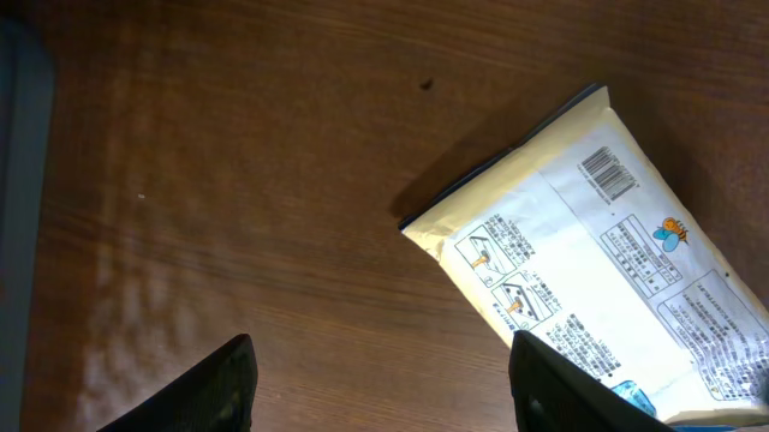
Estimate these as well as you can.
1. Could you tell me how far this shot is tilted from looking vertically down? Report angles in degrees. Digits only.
6
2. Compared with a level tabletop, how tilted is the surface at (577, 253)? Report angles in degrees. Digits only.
4
